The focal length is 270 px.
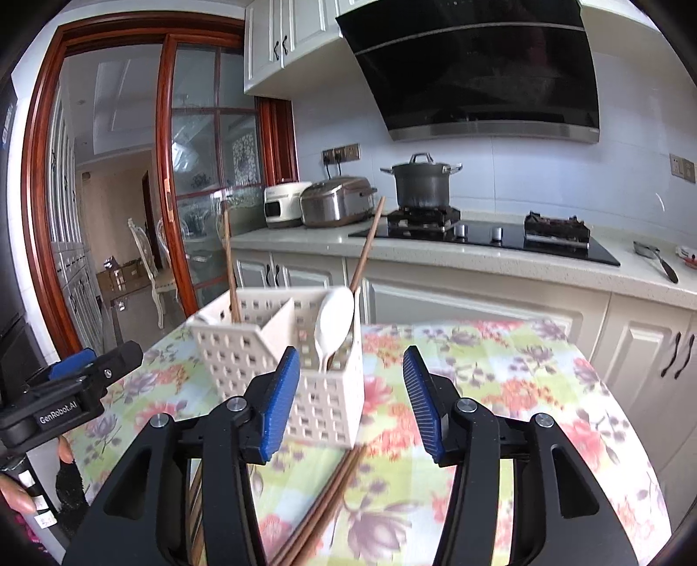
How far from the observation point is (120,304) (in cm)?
311.7

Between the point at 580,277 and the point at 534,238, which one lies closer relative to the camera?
the point at 580,277

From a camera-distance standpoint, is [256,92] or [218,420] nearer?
[218,420]

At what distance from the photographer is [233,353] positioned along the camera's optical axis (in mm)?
215

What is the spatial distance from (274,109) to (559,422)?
6.352ft

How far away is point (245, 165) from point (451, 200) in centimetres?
120.6

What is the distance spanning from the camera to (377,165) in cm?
125.4

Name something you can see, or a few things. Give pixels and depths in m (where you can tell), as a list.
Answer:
- pot (421, 183): 0.806 m
- table (501, 392): 0.285 m
- cream lattice utensil holder (279, 348)
- kitchen counter (436, 257): 0.612 m
- white spoon (333, 322): 0.233 m

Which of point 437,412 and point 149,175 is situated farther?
point 149,175

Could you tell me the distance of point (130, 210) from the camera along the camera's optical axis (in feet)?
13.201

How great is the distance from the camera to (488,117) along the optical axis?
76.2 cm

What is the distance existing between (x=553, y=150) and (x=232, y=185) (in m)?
1.650

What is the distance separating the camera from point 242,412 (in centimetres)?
7.2

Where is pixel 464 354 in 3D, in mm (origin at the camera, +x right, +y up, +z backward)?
(173, -101, -374)

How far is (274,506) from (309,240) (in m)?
0.795

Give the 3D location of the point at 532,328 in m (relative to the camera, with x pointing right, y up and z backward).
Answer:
(0.335, -0.074, -0.408)

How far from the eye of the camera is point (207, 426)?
64mm

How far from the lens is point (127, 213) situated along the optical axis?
3.993m
